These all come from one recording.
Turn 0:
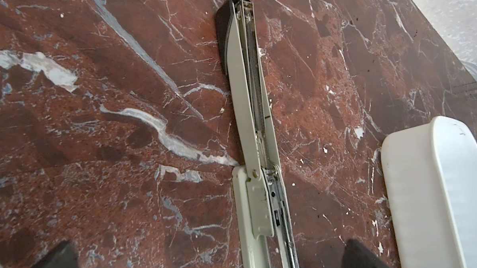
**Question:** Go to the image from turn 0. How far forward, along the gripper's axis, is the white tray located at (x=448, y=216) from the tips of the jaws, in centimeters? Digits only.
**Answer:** 12.9

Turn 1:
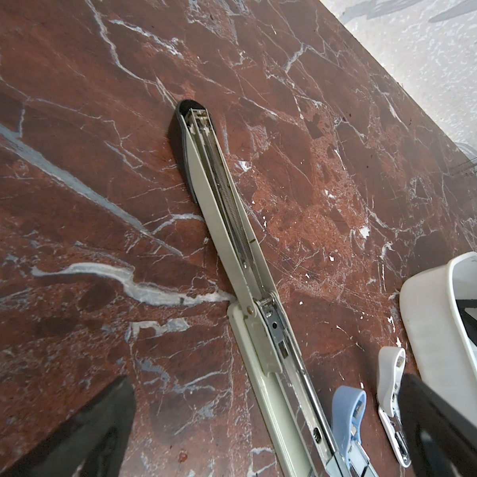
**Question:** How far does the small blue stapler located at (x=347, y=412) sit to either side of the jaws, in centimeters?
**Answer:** 5.5 right

